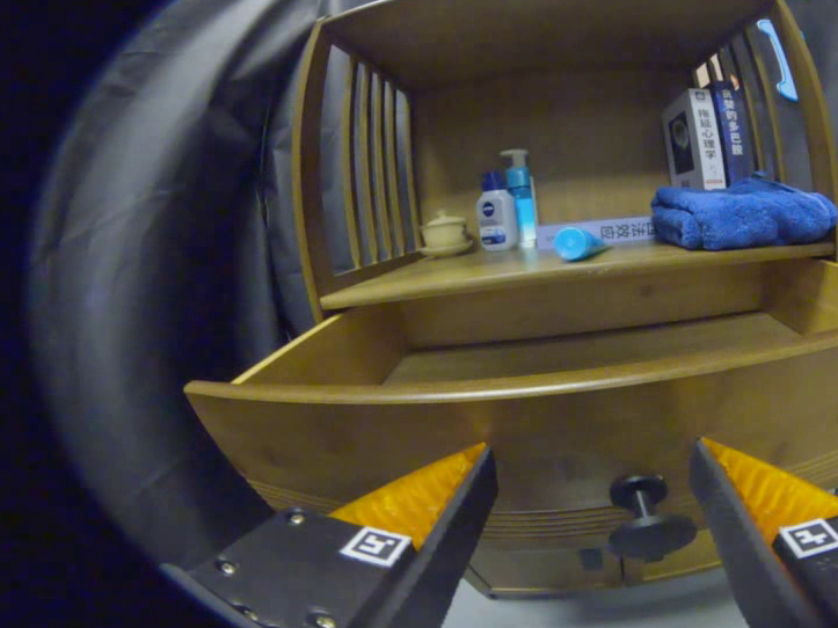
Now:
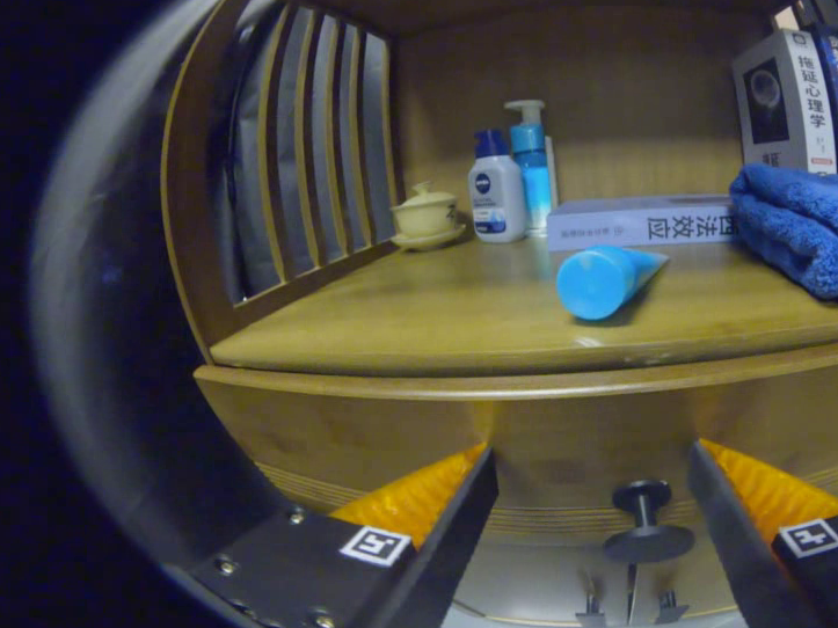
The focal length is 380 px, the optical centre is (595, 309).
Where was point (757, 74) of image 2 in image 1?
[675, 123]
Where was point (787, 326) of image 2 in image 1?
[664, 256]
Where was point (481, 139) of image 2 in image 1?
[486, 178]
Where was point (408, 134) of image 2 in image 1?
[425, 173]
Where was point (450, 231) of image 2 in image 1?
[463, 243]
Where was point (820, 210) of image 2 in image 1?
[684, 204]
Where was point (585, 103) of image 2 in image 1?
[556, 151]
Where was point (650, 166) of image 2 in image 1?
[603, 195]
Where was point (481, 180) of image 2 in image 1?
[487, 206]
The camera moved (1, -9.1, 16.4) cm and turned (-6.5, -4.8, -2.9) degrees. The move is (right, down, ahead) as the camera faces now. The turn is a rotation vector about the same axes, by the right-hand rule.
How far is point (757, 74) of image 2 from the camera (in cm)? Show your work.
Same point in image 1: (675, 123)
Lens distortion: too large to triangulate
Depth by eye: about 31.2 cm
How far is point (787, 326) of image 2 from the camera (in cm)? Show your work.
Same point in image 1: (664, 256)
Lens distortion: too large to triangulate
Depth by eye: about 14.1 cm
